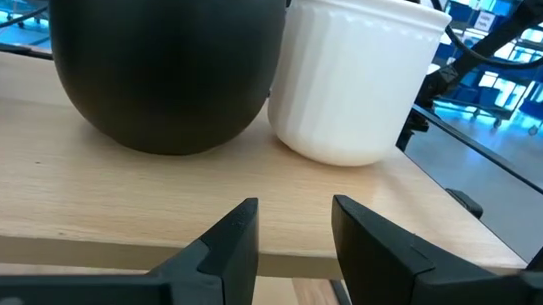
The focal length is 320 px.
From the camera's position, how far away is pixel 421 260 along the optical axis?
63 mm

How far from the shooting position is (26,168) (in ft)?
0.419

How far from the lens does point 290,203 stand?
15.3 centimetres

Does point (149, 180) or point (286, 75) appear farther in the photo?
point (286, 75)

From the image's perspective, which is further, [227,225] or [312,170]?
[312,170]

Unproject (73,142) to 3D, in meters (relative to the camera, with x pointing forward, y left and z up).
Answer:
(0.155, 0.097, 0.005)

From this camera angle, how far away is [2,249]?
0.324ft

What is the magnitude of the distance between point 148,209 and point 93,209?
19 millimetres

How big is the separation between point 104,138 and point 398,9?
155 millimetres

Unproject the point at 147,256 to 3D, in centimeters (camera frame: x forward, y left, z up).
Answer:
(11.0, 4.3, -3.6)

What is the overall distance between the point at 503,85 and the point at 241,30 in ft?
16.721

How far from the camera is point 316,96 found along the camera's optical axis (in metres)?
0.172

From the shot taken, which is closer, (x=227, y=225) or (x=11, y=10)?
(x=227, y=225)

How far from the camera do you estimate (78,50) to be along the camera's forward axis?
0.128 m

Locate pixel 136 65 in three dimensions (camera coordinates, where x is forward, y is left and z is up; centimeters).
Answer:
(12.5, 5.3, 3.4)

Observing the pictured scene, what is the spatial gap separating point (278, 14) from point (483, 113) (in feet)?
16.495

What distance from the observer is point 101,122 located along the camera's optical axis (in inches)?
5.78

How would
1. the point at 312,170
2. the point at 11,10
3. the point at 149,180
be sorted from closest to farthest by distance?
1. the point at 149,180
2. the point at 312,170
3. the point at 11,10

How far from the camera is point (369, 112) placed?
0.553ft

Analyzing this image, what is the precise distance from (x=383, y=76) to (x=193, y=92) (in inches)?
3.61

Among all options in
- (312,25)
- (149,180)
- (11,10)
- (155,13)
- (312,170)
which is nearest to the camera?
(155,13)

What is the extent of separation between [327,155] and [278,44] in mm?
67

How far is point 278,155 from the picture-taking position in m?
0.199
